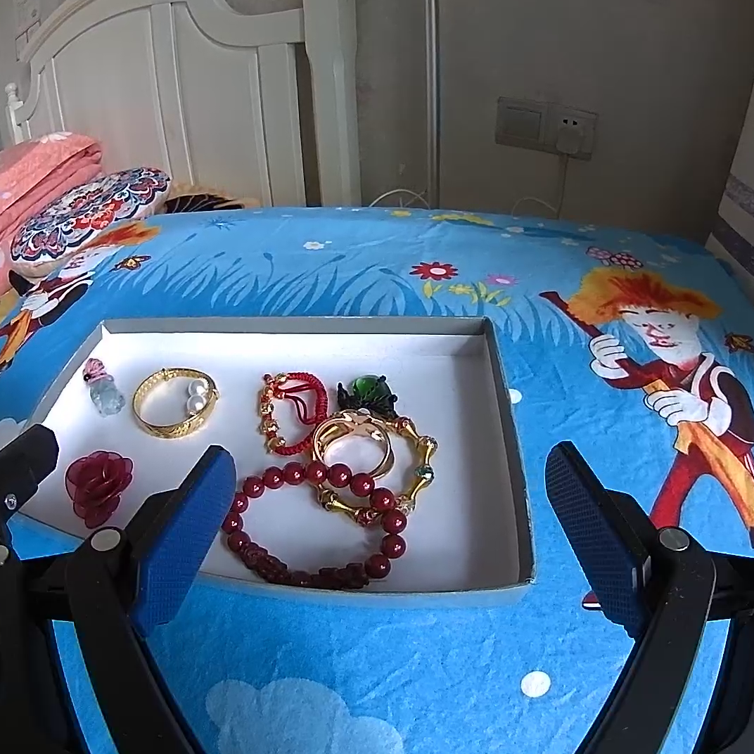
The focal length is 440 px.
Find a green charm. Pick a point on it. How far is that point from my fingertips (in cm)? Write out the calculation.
Where the fingertips would meet: at (396, 456), depth ≈ 12.9 cm
Green charm: at (371, 394), depth ≈ 25.0 cm
Forward = object depth - fingertip depth = 25.0 - 12.9 = 12.1 cm
Right of the fingertips ≈ -1.3 cm
Down from the fingertips ≈ -0.4 cm
Distance = √(forward² + right² + down²) = √(12.1² + (-1.3)² + (-0.4)²) = 12.2 cm
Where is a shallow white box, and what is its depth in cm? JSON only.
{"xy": [468, 527], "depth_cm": 19.3}
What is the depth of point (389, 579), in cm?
17.3
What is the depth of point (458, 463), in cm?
22.2
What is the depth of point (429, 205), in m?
0.739
